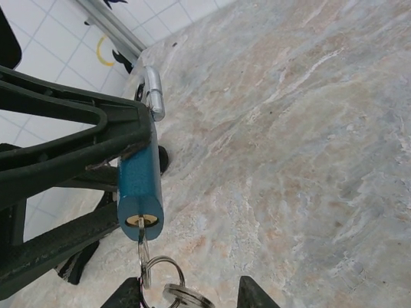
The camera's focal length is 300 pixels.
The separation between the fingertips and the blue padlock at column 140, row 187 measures 37 mm.
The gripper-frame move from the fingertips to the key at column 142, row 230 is 16 mm to the left, 16 mm up and 12 mm forward.
